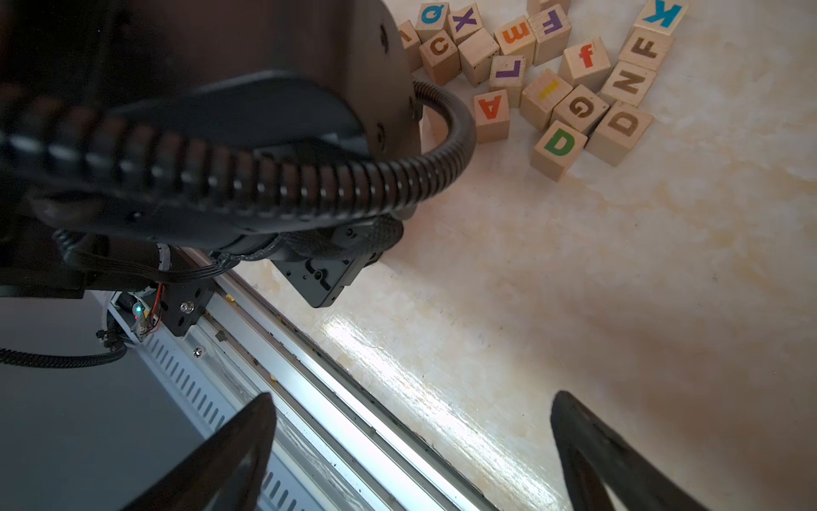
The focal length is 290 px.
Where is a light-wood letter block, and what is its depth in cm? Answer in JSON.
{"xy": [625, 123], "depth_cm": 22.1}
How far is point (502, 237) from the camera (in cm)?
25.9
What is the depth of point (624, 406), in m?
0.212
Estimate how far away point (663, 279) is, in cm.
22.0
